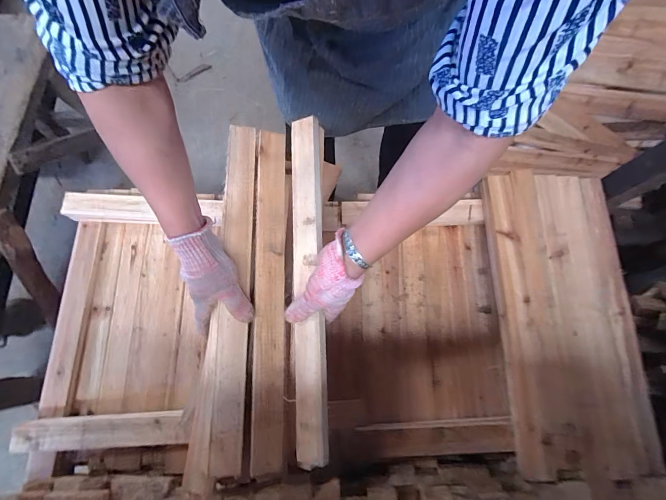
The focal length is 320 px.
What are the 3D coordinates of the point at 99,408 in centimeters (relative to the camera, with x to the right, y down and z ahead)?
(-40.1, 27.3, 55.6)

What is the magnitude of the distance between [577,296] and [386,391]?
37.7 cm

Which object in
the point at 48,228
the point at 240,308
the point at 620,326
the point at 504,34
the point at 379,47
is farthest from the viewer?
the point at 48,228

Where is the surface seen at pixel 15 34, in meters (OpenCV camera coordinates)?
(-0.737, -0.500, 0.750)

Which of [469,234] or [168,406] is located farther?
[469,234]

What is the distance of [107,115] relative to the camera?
33.1 cm

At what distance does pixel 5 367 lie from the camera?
2.850ft

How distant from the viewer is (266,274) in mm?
484

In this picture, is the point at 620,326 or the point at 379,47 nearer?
the point at 379,47

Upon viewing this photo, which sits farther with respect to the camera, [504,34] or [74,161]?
[74,161]

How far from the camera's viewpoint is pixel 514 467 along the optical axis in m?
0.56

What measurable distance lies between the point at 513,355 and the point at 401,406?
0.21 meters

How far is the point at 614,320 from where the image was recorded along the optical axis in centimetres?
55.8

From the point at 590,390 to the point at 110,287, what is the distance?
2.822 ft

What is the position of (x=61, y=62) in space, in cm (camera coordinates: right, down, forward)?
(-24.2, -16.7, 28.7)

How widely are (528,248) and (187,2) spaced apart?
2.000 ft

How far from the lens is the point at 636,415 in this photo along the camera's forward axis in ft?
1.70

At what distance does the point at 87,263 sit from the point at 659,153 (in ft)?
3.38

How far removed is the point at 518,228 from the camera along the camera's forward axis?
1.953 feet

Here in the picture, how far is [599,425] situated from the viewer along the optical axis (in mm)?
519

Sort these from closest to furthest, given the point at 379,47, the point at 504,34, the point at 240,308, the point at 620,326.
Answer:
the point at 504,34 < the point at 240,308 < the point at 379,47 < the point at 620,326

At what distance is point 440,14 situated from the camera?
0.45 m

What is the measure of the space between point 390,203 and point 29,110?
0.86 metres
